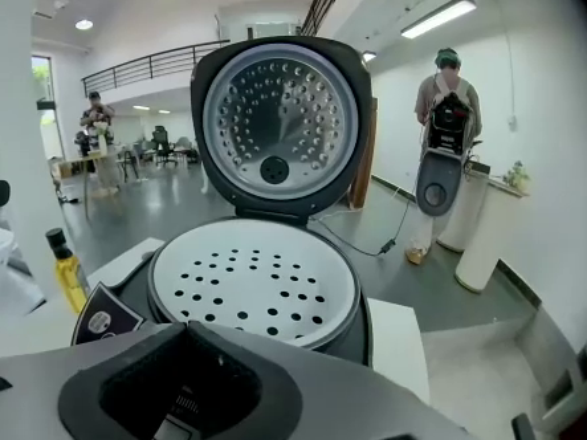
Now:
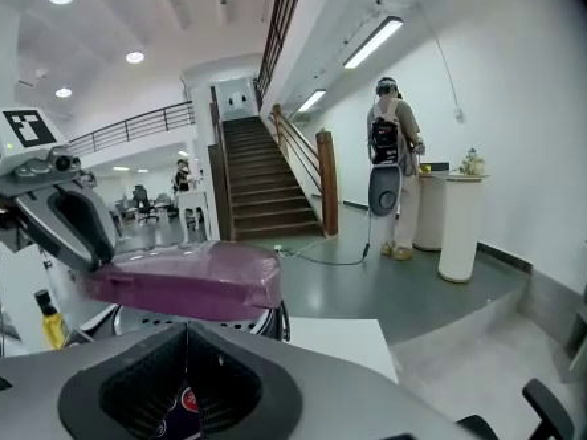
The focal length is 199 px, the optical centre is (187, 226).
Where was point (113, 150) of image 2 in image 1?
[134, 87]
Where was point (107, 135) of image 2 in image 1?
[130, 71]
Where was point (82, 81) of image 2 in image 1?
[106, 12]
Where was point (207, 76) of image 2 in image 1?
[245, 16]
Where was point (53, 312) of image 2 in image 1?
[68, 255]
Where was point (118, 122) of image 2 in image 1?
[142, 57]
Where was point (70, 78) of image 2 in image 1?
[92, 9]
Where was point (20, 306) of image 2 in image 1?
[32, 244]
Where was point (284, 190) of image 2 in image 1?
hidden
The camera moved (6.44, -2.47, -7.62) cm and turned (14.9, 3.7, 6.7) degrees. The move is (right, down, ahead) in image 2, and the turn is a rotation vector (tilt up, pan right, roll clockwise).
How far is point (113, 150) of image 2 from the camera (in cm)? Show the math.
Same point in image 1: (134, 87)
Lens distortion: too large to triangulate
Depth by eye ~ 662.1 cm
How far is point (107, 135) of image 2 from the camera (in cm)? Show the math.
Same point in image 1: (130, 71)
Lens distortion: too large to triangulate
Depth by eye ~ 660.3 cm
